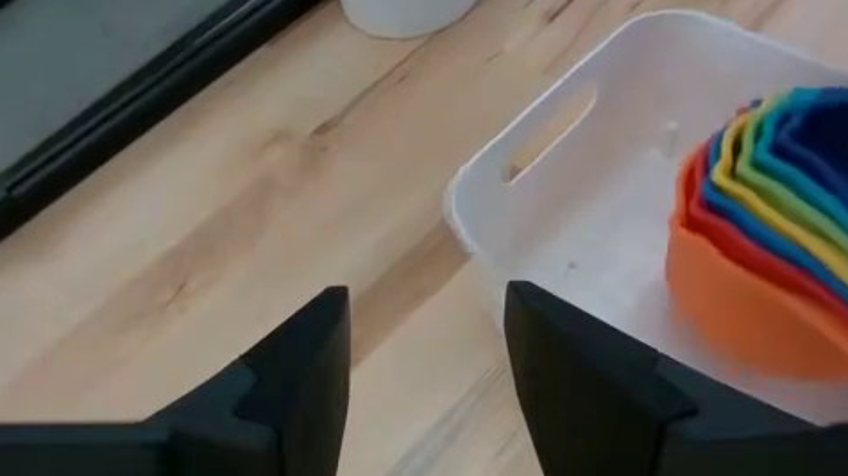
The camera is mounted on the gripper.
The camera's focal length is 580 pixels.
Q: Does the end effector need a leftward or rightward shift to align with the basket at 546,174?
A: right
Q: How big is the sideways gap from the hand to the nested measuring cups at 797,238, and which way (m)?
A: 0.121 meters to the right
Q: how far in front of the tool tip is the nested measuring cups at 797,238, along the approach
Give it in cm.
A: 6.8 centimeters
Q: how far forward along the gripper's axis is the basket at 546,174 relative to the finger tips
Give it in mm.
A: 160 millimeters
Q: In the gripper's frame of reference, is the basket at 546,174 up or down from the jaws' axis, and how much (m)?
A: 0.021 meters down
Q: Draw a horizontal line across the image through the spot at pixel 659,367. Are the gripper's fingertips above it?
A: yes
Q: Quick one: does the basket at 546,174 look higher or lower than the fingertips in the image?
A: higher
